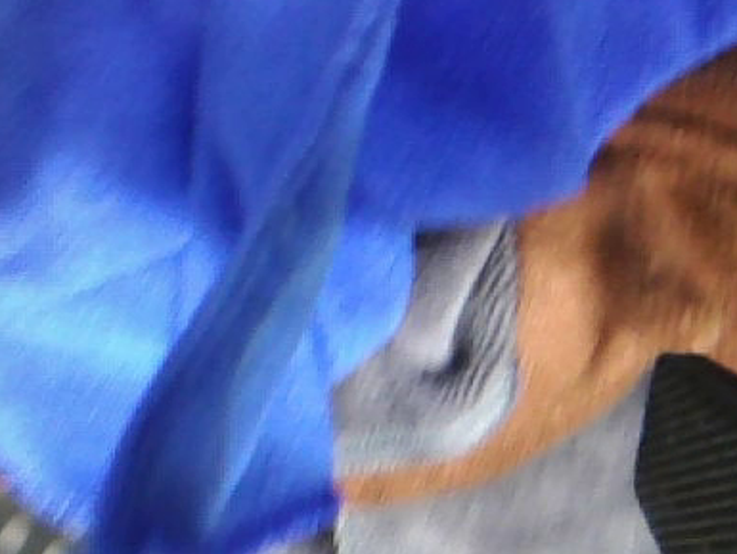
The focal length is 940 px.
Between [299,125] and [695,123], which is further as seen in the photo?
[695,123]

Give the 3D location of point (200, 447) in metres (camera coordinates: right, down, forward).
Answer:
(-0.019, 0.019, 0.105)

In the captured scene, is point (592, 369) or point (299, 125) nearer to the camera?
point (299, 125)

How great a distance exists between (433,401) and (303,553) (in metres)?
0.061

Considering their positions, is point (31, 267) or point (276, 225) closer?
point (276, 225)

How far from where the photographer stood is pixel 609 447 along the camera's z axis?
186mm

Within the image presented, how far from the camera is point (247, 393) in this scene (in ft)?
0.360

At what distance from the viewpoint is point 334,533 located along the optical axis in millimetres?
216

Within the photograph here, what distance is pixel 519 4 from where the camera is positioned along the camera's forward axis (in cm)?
14.5

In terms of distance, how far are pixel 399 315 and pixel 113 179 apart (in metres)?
0.054

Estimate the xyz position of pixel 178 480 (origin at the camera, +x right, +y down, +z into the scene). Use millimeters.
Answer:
(-21, 22, 104)

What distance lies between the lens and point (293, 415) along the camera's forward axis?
16.0 cm

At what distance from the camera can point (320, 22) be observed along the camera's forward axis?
11.4 cm

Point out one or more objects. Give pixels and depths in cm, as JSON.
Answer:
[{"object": "brown cloth", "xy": [703, 240], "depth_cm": 16.6}, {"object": "towel", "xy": [43, 48], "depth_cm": 13.1}]

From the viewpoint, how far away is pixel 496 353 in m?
0.175

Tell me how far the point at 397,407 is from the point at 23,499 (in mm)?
93

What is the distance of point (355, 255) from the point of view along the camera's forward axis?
0.156m

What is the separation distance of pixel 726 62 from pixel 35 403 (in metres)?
0.141
